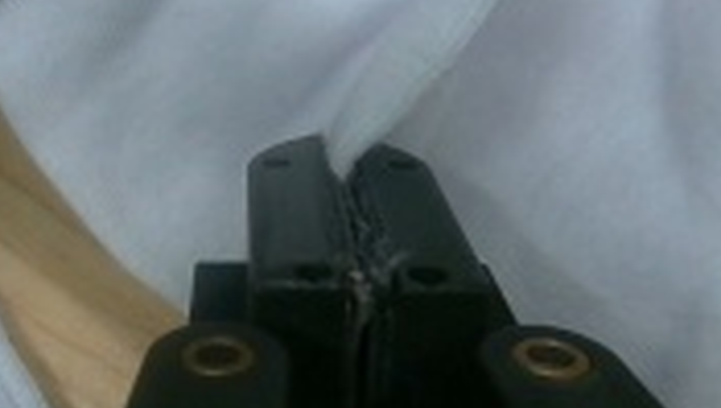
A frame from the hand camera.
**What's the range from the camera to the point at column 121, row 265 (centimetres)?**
11.7

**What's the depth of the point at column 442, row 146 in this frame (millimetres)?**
103

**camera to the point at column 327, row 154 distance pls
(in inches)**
3.8

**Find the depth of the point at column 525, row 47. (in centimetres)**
10.5

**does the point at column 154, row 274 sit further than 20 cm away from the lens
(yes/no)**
No

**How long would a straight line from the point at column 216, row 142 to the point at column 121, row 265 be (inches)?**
1.1

